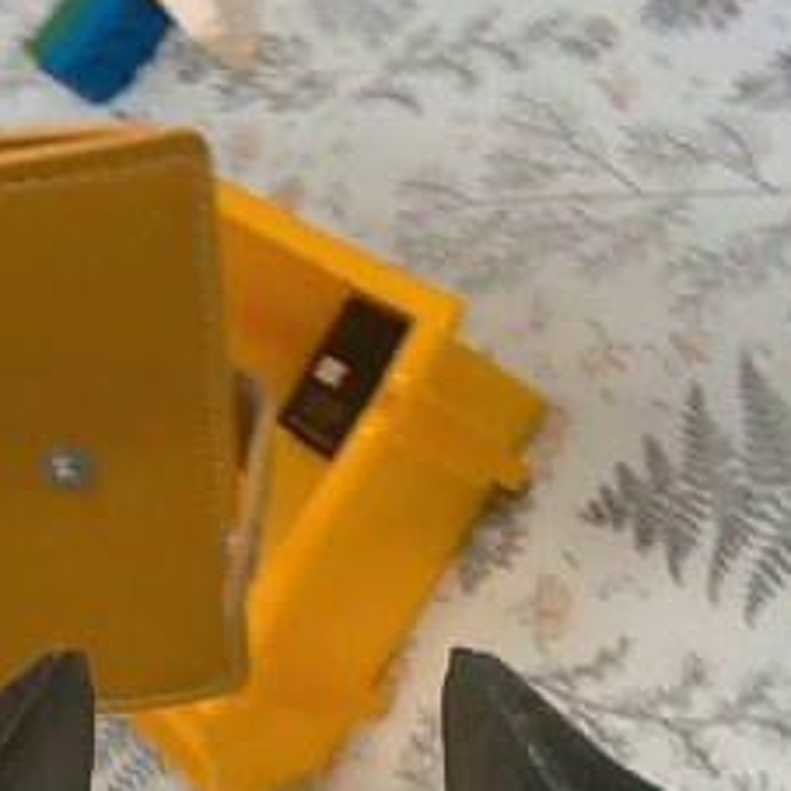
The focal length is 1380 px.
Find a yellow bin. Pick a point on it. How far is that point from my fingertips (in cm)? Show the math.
Where the fingertips would meet: at (264, 687), depth ≈ 14.9 cm
Yellow bin: at (383, 470), depth ≈ 39.6 cm
Ahead = object depth − fingertip depth = 39.6 − 14.9 = 24.7 cm
Right of the fingertips ≈ 3.2 cm
Down from the fingertips ≈ -2.9 cm
Total distance = √(ahead² + right² + down²) = √(24.7² + 3.2² + (-2.9)²) = 25.1 cm
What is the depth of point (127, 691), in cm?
23.1
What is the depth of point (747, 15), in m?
0.440
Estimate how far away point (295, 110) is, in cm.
56.0
